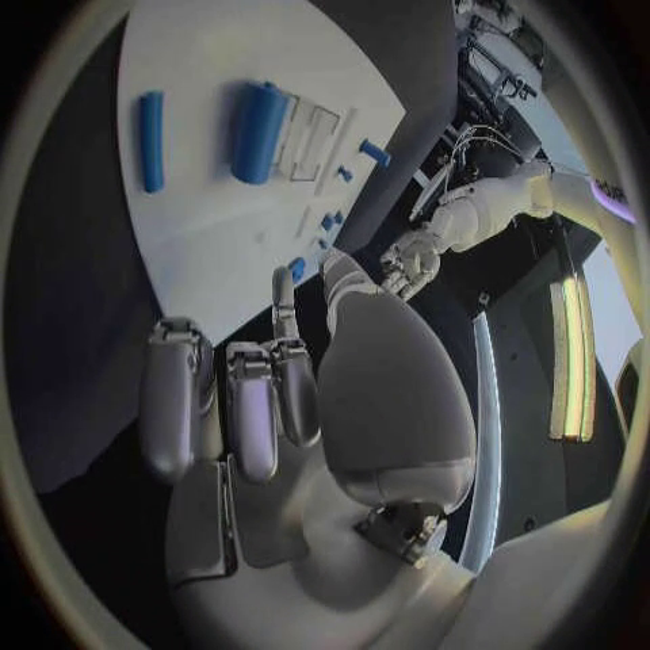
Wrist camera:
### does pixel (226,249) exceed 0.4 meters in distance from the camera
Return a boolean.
False

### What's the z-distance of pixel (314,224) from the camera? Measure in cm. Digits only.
30.1

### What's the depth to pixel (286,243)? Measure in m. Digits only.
0.278

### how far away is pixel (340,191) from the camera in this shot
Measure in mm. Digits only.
281

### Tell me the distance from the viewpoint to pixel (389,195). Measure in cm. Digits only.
51.6

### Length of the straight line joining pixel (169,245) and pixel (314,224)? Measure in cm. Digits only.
23.4

